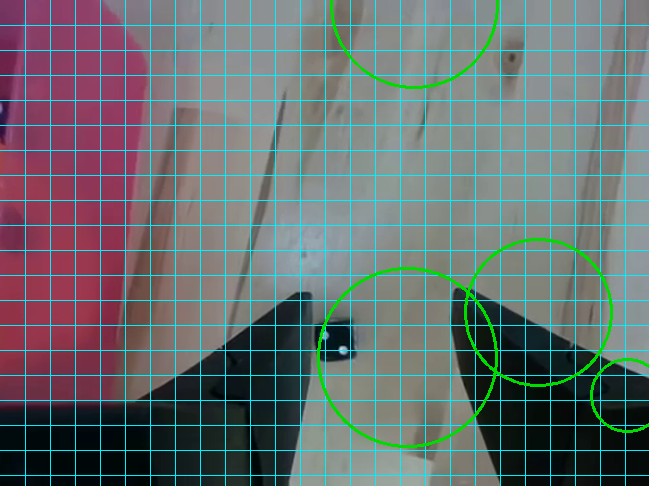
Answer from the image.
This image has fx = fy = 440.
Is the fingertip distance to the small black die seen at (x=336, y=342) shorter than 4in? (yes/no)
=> yes
